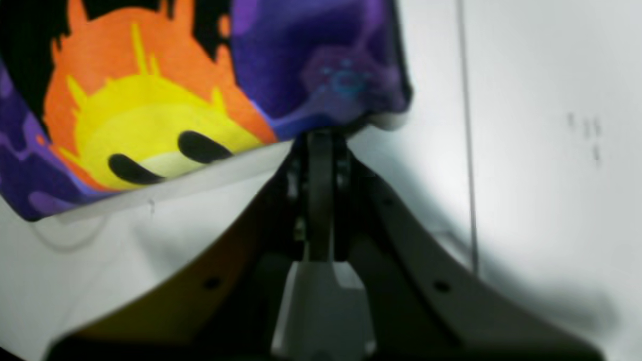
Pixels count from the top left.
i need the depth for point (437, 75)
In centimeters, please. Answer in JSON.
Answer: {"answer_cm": 10.4}
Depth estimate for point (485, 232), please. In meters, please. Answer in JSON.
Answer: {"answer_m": 0.104}
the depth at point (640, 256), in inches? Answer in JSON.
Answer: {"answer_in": 3.6}
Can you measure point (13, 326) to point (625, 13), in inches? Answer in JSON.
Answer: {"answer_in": 13.1}
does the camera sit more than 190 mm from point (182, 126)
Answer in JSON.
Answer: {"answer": false}
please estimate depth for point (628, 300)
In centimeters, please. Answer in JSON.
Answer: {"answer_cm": 9.5}
